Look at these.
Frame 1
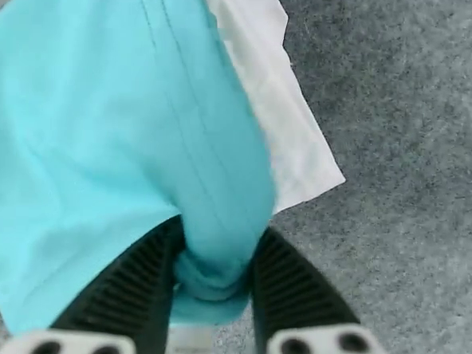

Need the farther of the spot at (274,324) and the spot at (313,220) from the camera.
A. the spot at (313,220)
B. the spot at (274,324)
A
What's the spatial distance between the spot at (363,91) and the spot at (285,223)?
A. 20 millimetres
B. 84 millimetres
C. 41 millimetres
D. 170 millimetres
B
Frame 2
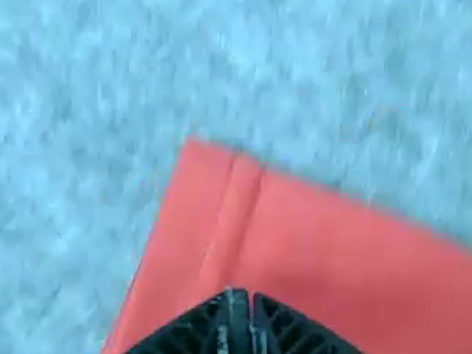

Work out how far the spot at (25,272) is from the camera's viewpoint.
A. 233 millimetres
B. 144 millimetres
B
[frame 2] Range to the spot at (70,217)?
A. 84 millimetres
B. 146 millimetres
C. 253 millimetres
B
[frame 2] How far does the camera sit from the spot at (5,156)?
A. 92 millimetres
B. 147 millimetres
B
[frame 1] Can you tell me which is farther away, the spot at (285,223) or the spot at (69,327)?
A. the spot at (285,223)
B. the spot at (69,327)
A
